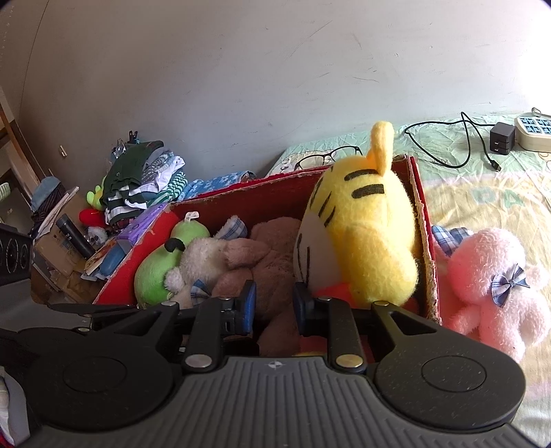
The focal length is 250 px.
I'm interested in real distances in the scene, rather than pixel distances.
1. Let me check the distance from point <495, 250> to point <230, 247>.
220 mm.
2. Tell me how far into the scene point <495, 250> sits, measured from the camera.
145 mm.
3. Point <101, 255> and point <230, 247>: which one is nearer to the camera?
Point <230, 247>.
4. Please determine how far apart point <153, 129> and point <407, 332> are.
983 mm.
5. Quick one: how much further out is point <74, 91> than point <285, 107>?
199 mm.
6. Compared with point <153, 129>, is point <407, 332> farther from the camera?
No.
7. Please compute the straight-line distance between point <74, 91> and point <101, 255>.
866 mm.
